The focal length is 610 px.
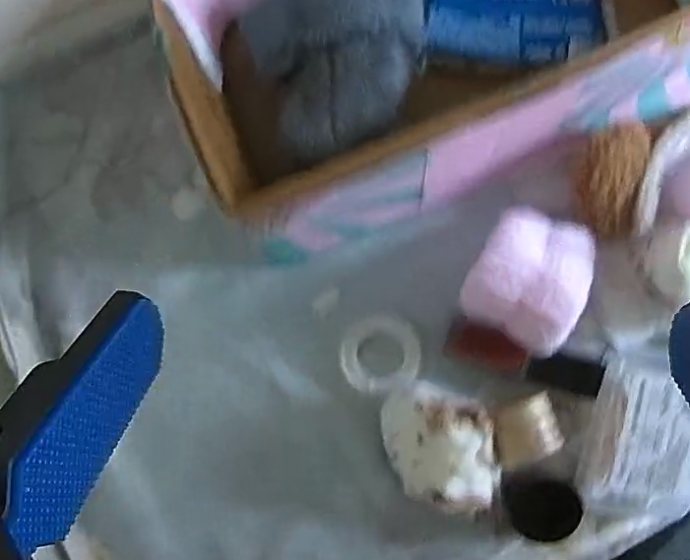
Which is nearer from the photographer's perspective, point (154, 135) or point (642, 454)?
point (642, 454)

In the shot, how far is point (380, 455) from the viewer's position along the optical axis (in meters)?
0.316

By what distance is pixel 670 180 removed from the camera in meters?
0.290

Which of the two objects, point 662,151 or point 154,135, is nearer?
point 662,151

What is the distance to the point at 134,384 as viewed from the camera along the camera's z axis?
10.7 centimetres

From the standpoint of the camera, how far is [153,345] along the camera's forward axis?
11.5 centimetres

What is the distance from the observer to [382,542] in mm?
314

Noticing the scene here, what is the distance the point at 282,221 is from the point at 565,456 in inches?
7.61

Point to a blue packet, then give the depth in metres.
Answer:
[516,12], 0.318 metres

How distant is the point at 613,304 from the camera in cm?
31.2

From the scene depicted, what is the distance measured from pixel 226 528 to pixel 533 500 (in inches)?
6.54

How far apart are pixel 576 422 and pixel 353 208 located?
0.545 ft

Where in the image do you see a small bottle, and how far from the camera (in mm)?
[542, 507], 293 mm

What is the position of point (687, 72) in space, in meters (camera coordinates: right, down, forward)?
(0.202, -0.116, 0.300)

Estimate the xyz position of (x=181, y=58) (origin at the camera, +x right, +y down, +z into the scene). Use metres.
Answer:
(-0.083, -0.105, 0.275)

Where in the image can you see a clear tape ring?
(382, 358)

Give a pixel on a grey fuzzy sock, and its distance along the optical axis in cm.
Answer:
(335,51), 29.0 cm

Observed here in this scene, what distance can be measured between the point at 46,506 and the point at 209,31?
0.320 m

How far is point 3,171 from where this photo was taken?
1.142 feet

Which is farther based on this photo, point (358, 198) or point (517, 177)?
point (517, 177)

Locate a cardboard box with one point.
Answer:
[318, 171]

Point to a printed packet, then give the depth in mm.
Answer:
[644, 441], 285 mm

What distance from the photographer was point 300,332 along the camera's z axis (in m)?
0.332
